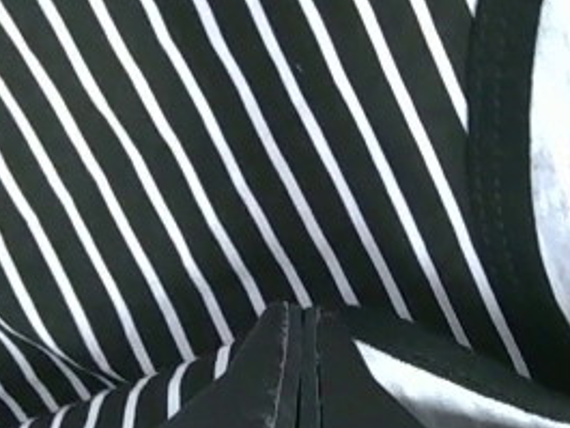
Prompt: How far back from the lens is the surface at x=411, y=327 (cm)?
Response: around 17.2 cm

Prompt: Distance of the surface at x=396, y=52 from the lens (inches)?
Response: around 6.3 in

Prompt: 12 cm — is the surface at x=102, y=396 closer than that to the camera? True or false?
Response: false

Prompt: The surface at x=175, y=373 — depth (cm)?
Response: around 19.3 cm

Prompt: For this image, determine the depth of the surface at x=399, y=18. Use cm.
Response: around 15.8 cm

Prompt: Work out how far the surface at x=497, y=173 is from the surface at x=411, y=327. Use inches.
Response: around 1.4 in

